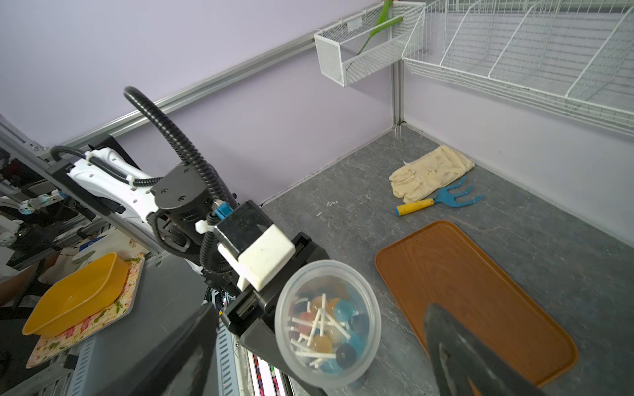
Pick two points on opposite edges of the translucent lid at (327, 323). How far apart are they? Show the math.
True span: about 6.0 cm
Edges: (275, 323), (380, 323)
Apparent span = 380 - 275 = 105 px
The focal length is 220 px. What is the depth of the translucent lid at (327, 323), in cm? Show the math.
Distance = focal length * true span / apparent span = 220 * 6.0 / 105 = 12.6 cm
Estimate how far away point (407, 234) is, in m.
0.580
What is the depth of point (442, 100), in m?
0.710
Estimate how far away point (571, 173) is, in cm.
48.3
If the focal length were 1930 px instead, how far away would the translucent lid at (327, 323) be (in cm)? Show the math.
Distance = focal length * true span / apparent span = 1930 * 6.0 / 105 = 110.3 cm
